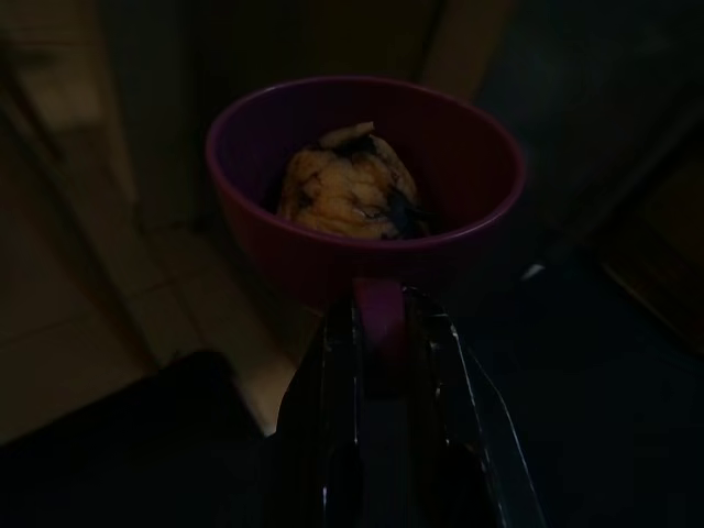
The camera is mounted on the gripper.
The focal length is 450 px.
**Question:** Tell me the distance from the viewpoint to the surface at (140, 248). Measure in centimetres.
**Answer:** 89.0 centimetres

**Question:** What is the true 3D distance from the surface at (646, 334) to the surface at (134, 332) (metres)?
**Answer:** 1.040 metres

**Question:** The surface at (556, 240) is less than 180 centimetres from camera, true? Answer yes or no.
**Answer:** Yes

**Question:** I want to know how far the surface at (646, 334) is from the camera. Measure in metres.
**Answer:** 0.997 metres

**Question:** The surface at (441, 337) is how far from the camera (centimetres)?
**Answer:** 8.0 centimetres

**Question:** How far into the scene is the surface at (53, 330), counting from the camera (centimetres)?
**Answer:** 78.0 centimetres

